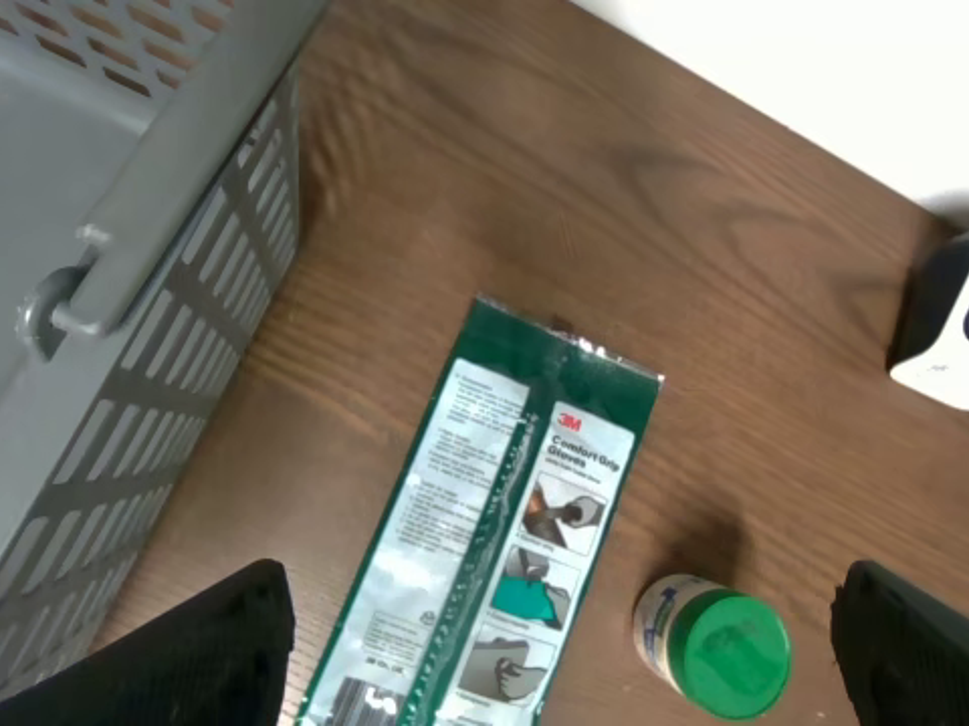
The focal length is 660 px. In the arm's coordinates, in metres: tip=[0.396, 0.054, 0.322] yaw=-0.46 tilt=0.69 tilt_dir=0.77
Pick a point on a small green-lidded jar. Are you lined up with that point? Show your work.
Small green-lidded jar: at (711, 642)
Going straight down, the gripper lands at: (415, 514)
Gap right in the image ~ 0.158 m
Gap up in the image ~ -0.066 m
Image right, in the arm's axes = (cos(yaw), sin(yaw)) = (cos(-0.46), sin(-0.46)) = (0.896, -0.444)
Image up, in the arm's axes = (-sin(yaw), cos(yaw)) = (0.444, 0.896)
Move = gap right * image right + gap up * image up = 0.158 * (0.896, -0.444) + (-0.066) * (0.444, 0.896) = (0.112, -0.129) m
New position = tip + move = (0.396, 0.054) + (0.112, -0.129) = (0.508, -0.075) m
Distance to move = sqrt(0.112**2 + (-0.129)**2) = 0.171 m
Lined up (within 0.02 m)? 0.171 >= 0.02, so no
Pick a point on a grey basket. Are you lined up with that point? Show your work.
Grey basket: at (105, 210)
Going straight down, the gripper lands at: (415, 514)
Gap right in the image ~ -0.084 m
Gap up in the image ~ 0.072 m
Image right, in the arm's axes = (cos(yaw), sin(yaw)) = (cos(-0.46), sin(-0.46)) = (0.896, -0.444)
Image up, in the arm's axes = (-sin(yaw), cos(yaw)) = (0.444, 0.896)
Move = gap right * image right + gap up * image up = -0.084 * (0.896, -0.444) + 0.072 * (0.444, 0.896) = (-0.043, 0.102) m
New position = tip + move = (0.396, 0.054) + (-0.043, 0.102) = (0.353, 0.156) m
Distance to move = sqrt((-0.043)**2 + 0.102**2) = 0.111 m
Lined up (within 0.02 m)? 0.111 >= 0.02, so no
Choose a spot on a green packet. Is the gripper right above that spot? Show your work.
Green packet: at (469, 587)
Going straight down, the gripper lands at: (415, 514)
Gap right in the image ~ 0.034 m
Gap up in the image ~ -0.044 m
Image right, in the arm's axes = (cos(yaw), sin(yaw)) = (cos(-0.46), sin(-0.46)) = (0.896, -0.444)
Image up, in the arm's axes = (-sin(yaw), cos(yaw)) = (0.444, 0.896)
Move = gap right * image right + gap up * image up = 0.034 * (0.896, -0.444) + (-0.044) * (0.444, 0.896) = (0.011, -0.055) m
New position = tip + move = (0.396, 0.054) + (0.011, -0.055) = (0.407, -0.001) m
Distance to move = sqrt(0.011**2 + (-0.055)**2) = 0.056 m
Lined up (within 0.02 m)? 0.056 >= 0.02, so no
